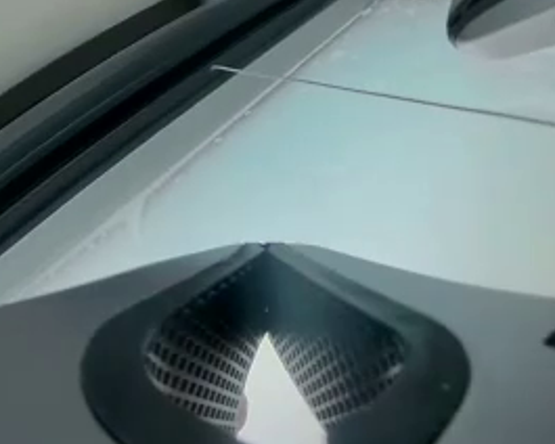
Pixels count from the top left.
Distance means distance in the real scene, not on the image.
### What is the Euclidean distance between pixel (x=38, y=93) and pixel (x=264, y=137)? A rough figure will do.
76 centimeters.

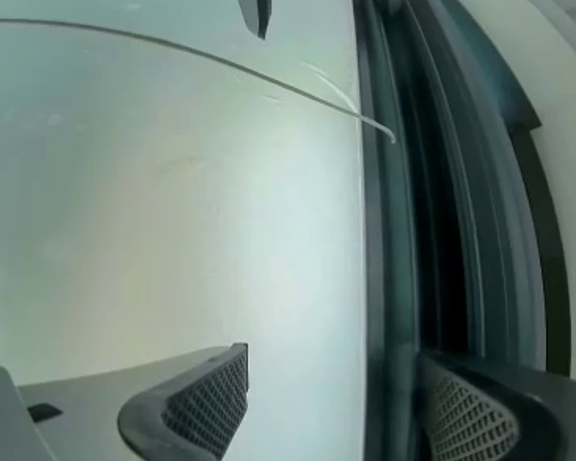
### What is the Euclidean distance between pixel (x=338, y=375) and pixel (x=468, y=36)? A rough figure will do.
65 centimeters.

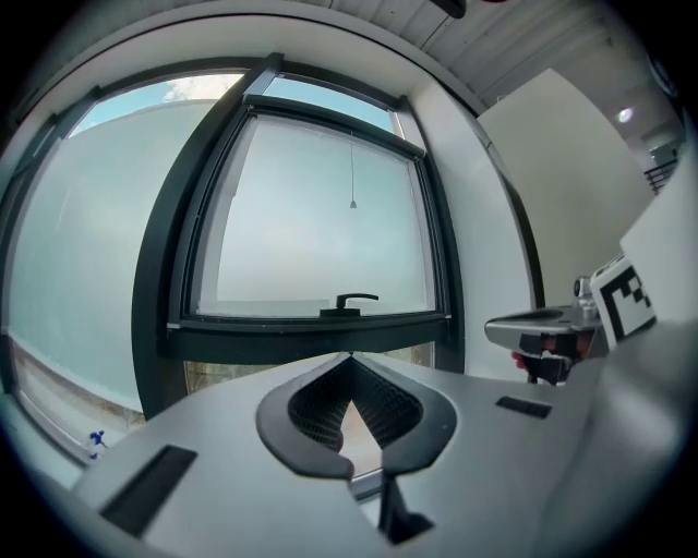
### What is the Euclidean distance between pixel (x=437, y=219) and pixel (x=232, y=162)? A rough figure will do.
80 centimeters.

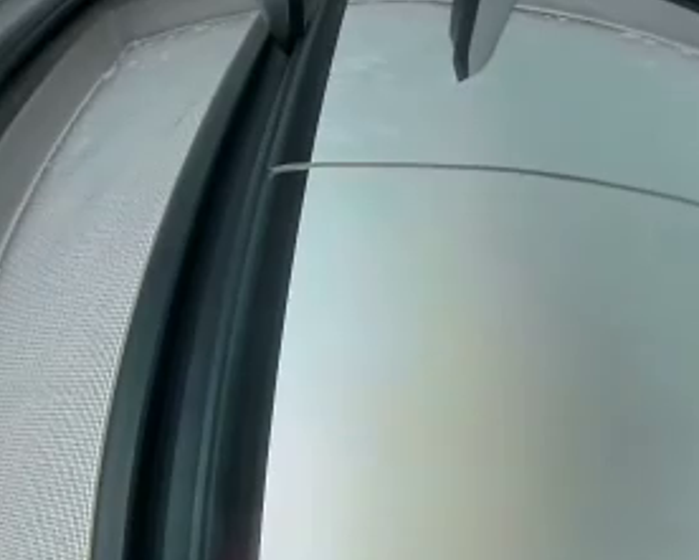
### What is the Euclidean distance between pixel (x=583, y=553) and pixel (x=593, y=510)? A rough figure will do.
2 centimeters.

